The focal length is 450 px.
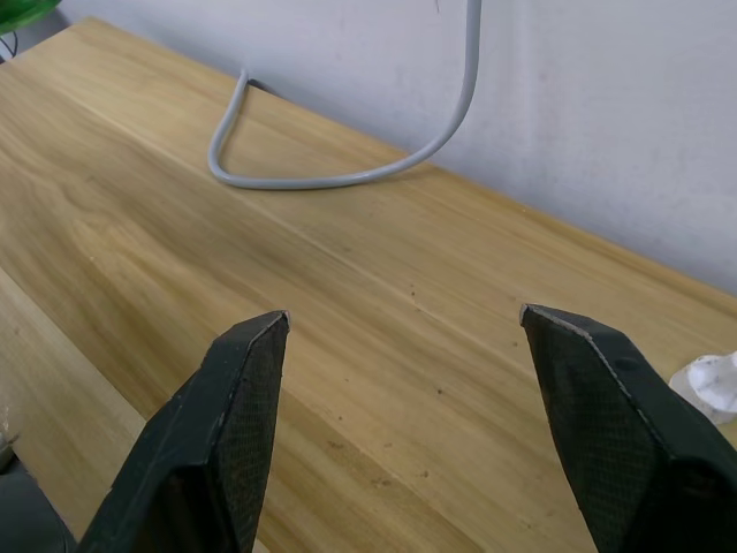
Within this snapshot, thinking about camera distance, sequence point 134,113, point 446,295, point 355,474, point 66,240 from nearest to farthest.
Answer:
point 355,474
point 446,295
point 66,240
point 134,113

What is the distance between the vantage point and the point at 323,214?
0.305m

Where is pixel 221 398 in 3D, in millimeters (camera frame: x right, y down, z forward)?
(-22, 18, 66)

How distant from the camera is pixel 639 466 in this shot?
62 millimetres

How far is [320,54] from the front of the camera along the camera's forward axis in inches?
14.41

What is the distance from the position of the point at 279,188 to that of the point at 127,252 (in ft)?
0.367

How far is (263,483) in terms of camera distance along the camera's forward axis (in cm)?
7.7

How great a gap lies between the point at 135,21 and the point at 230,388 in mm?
619

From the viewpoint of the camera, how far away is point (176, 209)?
1.064 ft

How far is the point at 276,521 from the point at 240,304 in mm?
121

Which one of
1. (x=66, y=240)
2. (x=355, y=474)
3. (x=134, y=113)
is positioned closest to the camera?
(x=355, y=474)

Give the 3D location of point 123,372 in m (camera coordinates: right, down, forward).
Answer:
(-0.139, 0.054, 0.255)

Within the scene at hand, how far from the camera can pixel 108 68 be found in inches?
17.55

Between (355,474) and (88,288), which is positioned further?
(88,288)

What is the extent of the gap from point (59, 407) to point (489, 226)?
0.271 m

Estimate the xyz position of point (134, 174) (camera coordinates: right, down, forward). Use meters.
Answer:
(-0.184, -0.080, 0.351)

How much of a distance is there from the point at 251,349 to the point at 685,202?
27.6 cm

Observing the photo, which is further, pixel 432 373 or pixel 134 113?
pixel 134 113

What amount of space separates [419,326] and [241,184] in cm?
17.1

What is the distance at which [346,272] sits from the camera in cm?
27.6

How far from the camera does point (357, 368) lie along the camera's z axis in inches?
9.45

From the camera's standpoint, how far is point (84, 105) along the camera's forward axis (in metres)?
0.413

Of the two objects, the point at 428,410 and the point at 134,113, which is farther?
the point at 134,113
